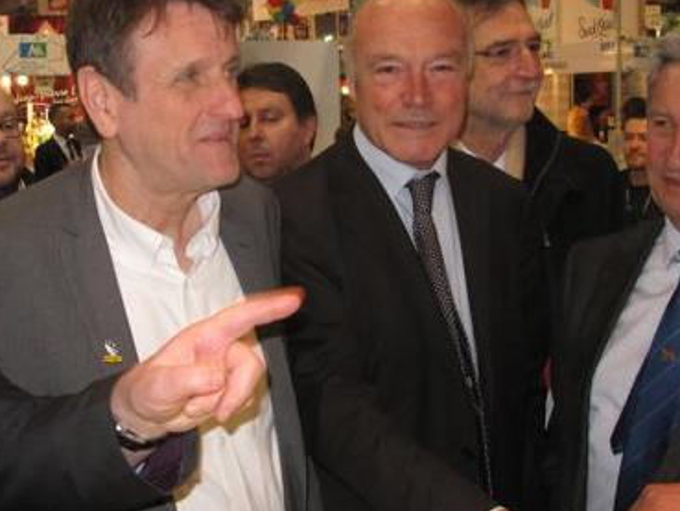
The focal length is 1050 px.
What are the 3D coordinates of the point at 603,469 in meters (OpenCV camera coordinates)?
(0.53, 0.43, 2.23)

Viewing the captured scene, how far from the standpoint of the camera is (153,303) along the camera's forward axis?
6.68 feet

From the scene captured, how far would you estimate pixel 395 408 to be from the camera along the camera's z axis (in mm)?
2273

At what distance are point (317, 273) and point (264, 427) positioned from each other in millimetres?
368

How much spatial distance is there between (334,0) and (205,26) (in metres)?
5.25

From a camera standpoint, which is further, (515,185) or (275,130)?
(275,130)

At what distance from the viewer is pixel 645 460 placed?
82.9 inches

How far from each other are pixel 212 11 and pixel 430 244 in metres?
0.74

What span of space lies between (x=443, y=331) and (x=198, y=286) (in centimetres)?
56

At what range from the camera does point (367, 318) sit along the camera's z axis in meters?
2.26

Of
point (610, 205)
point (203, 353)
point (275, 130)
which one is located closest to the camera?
point (203, 353)

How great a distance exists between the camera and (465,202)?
2528 millimetres

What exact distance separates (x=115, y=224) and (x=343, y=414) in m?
0.59

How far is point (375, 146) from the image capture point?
8.02 feet

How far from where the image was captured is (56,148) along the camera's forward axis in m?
9.98

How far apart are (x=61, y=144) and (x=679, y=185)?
347 inches

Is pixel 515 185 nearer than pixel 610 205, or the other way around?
pixel 515 185

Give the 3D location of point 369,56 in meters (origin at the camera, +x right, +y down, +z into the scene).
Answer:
(0.07, -0.48, 2.50)

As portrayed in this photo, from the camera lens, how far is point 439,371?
7.59 ft

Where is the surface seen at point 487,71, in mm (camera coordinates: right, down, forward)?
(503, -637, 3655)

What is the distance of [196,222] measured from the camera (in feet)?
7.10

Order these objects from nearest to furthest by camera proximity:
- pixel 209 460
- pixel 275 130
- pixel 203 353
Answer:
1. pixel 203 353
2. pixel 209 460
3. pixel 275 130
